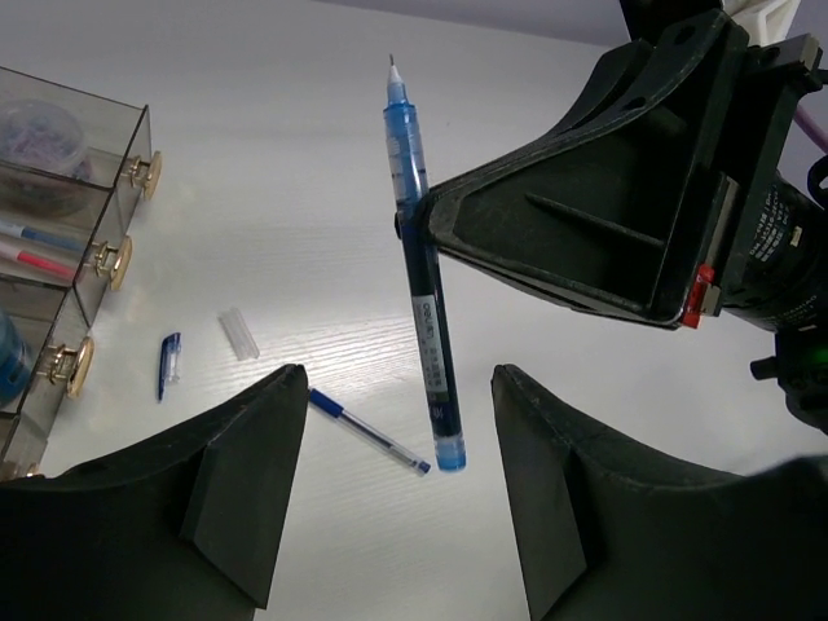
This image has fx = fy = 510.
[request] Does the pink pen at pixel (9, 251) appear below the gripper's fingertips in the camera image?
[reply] no
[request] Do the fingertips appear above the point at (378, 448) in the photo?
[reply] yes
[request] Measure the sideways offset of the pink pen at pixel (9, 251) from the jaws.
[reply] left: 10.9 in
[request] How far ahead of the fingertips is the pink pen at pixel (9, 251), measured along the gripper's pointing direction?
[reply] 6.8 in
